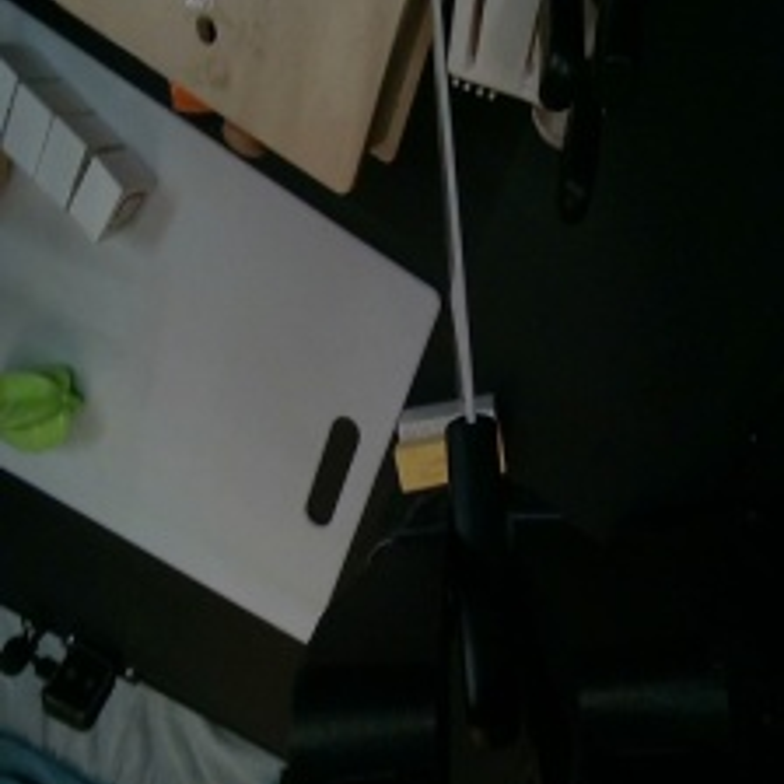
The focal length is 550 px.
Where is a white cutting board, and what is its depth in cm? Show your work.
Location: (215, 344)
Opposite edges: (40, 488), (254, 171)
Span in pixels = √((254 - 40)² + (488 - 171)²) = 382 px
Physical span ≈ 29.0 cm
Distance = focal length × physical span / span in pixels = 550 × 29.0 / 382 = 41.8 cm
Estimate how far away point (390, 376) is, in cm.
40.3
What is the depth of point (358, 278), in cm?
38.0
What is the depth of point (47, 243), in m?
0.390
